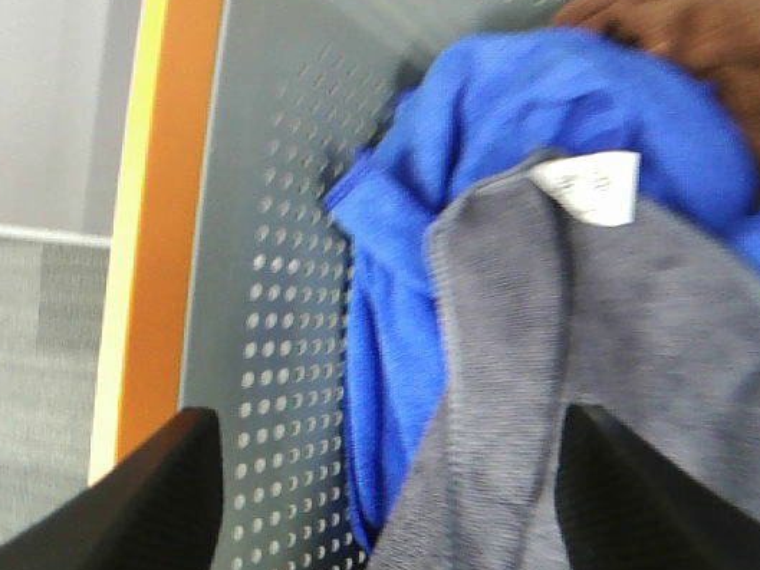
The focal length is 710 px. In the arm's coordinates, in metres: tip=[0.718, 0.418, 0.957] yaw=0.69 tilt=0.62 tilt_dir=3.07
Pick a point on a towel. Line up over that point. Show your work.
Towel: at (619, 389)
Spot straight below the gripper: (567, 381)
Offset right in the image: about 0.019 m
Offset up in the image: about -0.001 m
Image right, in the arm's axes = (cos(yaw), sin(yaw)) = (cos(0.69), sin(0.69)) = (0.771, 0.637)
Image up, in the arm's axes = (-sin(yaw), cos(yaw)) = (-0.637, 0.771)
Move = offset right * image right + offset up * image up = 0.019 * (0.771, 0.637) + (-0.001) * (-0.637, 0.771) = (0.015, 0.011) m
Target = tip + move = (0.718, 0.418) + (0.015, 0.011) = (0.733, 0.429) m
Length of the move = sqrt(0.015^2 + 0.011^2) = 0.019 m
Lined up before moving (within 0.02 m)? 0.019 < 0.02, so yes
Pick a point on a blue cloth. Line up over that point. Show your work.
Blue cloth: at (536, 117)
Spot straight below the gripper: (567, 381)
Offset right in the image: about -0.014 m
Offset up in the image: about 0.098 m
Image right, in the arm's axes = (cos(yaw), sin(yaw)) = (cos(0.69), sin(0.69)) = (0.771, 0.637)
Image up, in the arm's axes = (-sin(yaw), cos(yaw)) = (-0.637, 0.771)
Move = offset right * image right + offset up * image up = -0.014 * (0.771, 0.637) + 0.098 * (-0.637, 0.771) = (-0.073, 0.067) m
Target = tip + move = (0.718, 0.418) + (-0.073, 0.067) = (0.645, 0.485) m
Length of the move = sqrt((-0.073)^2 + 0.067^2) = 0.099 m
Lined up before moving (within 0.02 m)? 0.099 >= 0.02, so no
